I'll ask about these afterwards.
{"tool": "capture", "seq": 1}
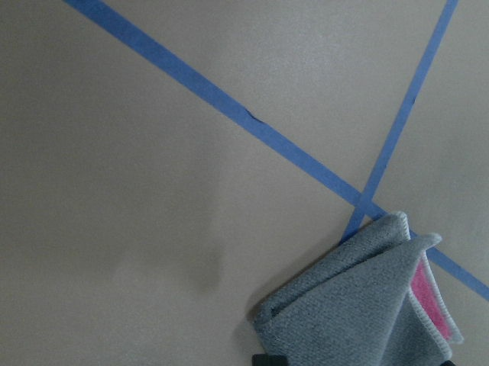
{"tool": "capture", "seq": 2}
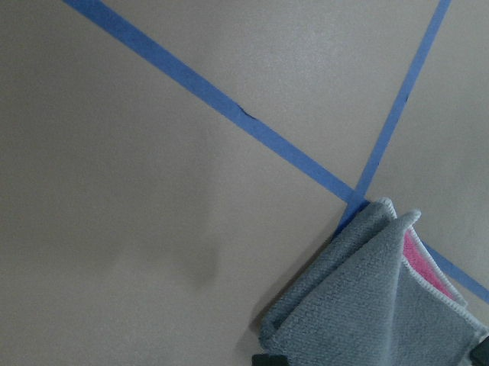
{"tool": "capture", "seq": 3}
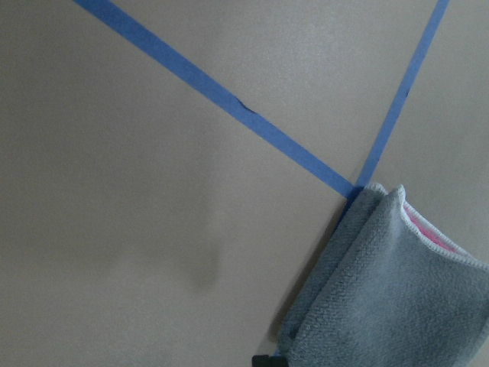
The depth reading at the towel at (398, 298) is 0.237 m.
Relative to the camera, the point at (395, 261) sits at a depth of 0.231 m.
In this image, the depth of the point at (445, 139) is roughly 0.273 m.
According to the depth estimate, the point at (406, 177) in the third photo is 0.257 m from the camera.
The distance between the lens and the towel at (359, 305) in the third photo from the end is 0.207 m.
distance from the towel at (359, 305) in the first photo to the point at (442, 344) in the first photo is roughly 0.063 m
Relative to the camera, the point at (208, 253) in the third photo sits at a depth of 0.194 m.
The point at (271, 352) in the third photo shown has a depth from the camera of 0.218 m.
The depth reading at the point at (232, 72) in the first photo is 0.190 m.
